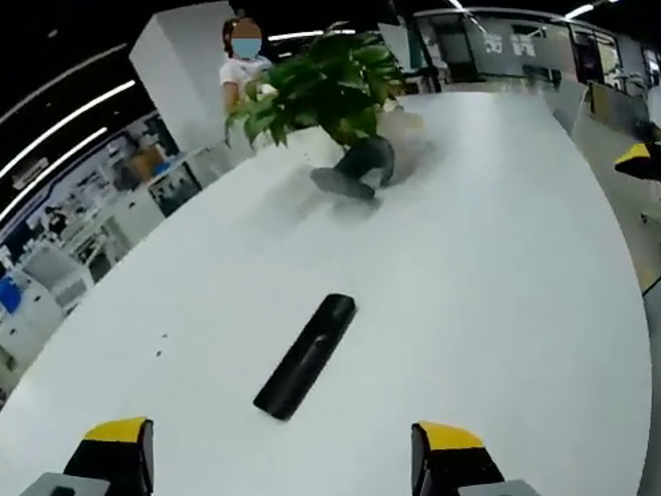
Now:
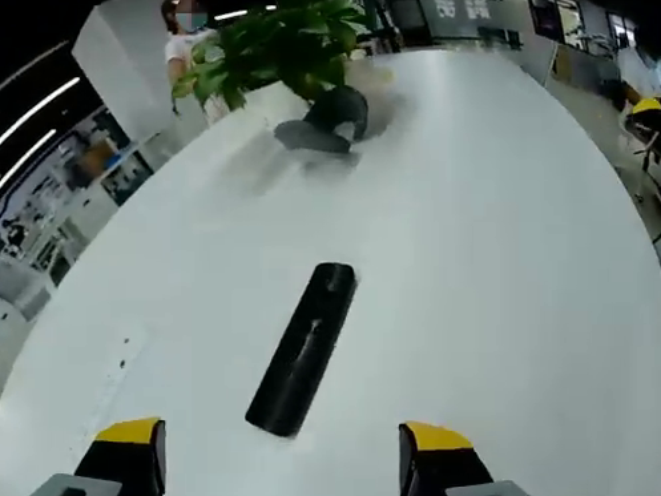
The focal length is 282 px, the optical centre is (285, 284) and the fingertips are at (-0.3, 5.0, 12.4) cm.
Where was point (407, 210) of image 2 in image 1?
[411, 254]
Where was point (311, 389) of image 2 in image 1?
[307, 386]
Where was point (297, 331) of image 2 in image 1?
[304, 342]
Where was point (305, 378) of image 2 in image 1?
[304, 377]
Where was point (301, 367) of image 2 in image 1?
[303, 369]
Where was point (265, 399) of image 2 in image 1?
[271, 389]
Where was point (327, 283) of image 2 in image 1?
[333, 311]
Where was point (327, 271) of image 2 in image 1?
[334, 301]
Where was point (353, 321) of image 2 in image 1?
[347, 341]
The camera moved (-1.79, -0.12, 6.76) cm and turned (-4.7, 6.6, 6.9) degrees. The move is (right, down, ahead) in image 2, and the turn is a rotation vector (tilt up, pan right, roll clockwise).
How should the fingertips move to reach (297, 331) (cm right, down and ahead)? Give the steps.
In image 1: (304, 342)
Lens distortion: small
Without the rotation = (304, 342) rotated by (4.7, -6.6, -6.9) degrees = (277, 317)
Parallax in x = 277 − 297 = -20 px
Pixels from centre = 277 − 285 = -8 px
Depth = (focal length × move right − pixels from centre × move ahead) / parallax = (282 × (-1.79) − (-8) × 6.76) / (-20) = (-504.78 − (-54.08)) / (-20) = -450.7 / (-20) = 22.5 cm
Right of the camera = (x − centre x) × depth / focal length = (297 − 285) × 22.5 / 282 = 1.0 cm
Down from the camera = (y − centre y) × depth / focal length = (331 − 284) × 22.5 / 282 = 3.8 cm
Offset = (right, down, depth) − fingertips = (1.0, 3.8, 22.5) − (-0.3, 5.0, 12.4) = (1.3, -1.2, 10.1) cm
Between the fingers? no
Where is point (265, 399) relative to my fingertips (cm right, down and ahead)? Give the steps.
In image 1: (271, 389)
Lens distortion: small
Without the rotation = (271, 389) rotated by (4.7, -6.6, -6.9) degrees = (250, 367)
Parallax in y = 367 − 399 = -32 px
Pixels from centre = 367 − 284 = 83 px
Depth = (focal length × move down − pixels from centre × move ahead) / parallax = (282 × (-0.12) − 83 × 6.76) / (-32) = (-33.84 − 561.08) / (-32) = -594.92 / (-32) = 18.6 cm
Right of the camera ≈ -1.4 cm
Down from the camera ≈ 8.1 cm
Offset = (right, down, depth) − fingertips = (-1.4, 8.1, 18.6) − (-0.3, 5.0, 12.4) = (-1.1, 3.1, 6.2) cm
Between the fingers? no
